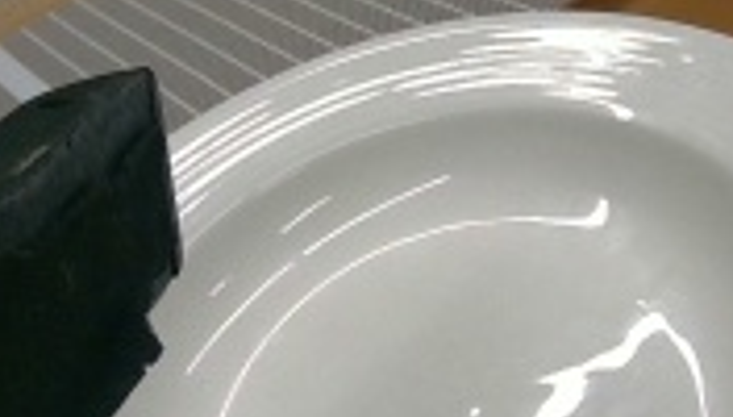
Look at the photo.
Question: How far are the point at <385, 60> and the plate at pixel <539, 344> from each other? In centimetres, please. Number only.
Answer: 9.0

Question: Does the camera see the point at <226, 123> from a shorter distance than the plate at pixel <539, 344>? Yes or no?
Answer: No.

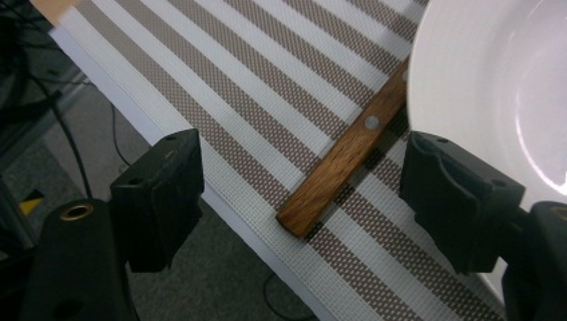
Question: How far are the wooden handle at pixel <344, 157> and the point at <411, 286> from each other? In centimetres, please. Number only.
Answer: 6.3

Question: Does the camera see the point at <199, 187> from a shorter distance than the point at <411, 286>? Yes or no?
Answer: Yes.

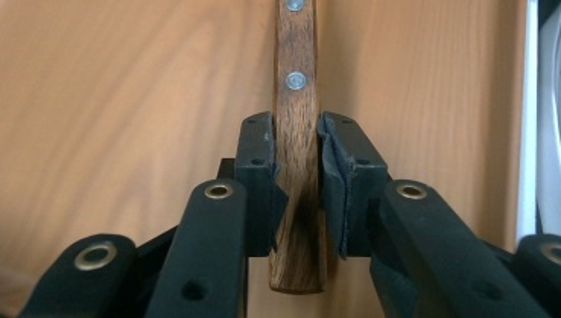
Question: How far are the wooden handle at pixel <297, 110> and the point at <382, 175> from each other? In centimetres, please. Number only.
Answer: 3.6

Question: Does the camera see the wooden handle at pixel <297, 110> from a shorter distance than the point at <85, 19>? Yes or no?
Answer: Yes.

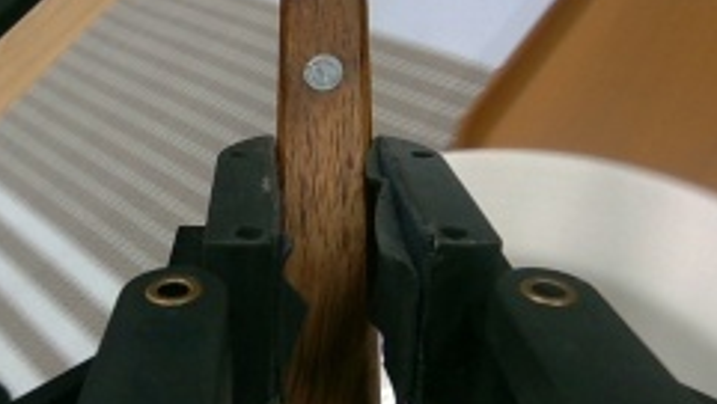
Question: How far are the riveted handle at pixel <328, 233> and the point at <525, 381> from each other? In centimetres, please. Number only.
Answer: 4.0

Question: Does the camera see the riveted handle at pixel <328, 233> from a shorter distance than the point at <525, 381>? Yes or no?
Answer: No.

